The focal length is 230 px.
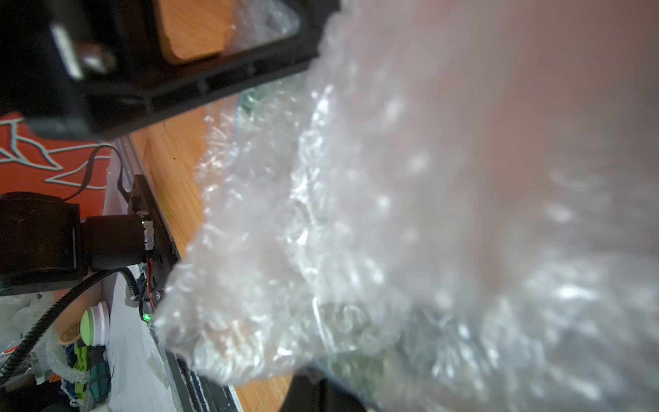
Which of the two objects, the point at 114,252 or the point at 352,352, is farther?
the point at 114,252

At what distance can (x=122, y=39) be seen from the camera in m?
0.061

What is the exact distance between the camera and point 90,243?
275mm

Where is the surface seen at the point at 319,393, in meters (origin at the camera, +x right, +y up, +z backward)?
(-0.001, -0.048, -0.062)

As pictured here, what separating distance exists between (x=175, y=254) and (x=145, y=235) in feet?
0.207

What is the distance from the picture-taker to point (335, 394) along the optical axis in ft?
0.197

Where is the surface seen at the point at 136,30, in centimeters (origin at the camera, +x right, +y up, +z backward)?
(-5.4, 4.6, -6.6)

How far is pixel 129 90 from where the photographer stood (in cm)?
6.1

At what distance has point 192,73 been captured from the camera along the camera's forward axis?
0.065 meters

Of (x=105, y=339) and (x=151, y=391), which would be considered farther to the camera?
(x=105, y=339)

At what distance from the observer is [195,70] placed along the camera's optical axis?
2.60 inches

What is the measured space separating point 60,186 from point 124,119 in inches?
26.02

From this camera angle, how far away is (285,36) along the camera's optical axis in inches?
2.54

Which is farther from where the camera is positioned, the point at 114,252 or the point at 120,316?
the point at 120,316

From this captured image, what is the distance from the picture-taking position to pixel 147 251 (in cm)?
30.8

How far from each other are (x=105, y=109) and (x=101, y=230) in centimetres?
31.9

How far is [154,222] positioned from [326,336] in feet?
1.109
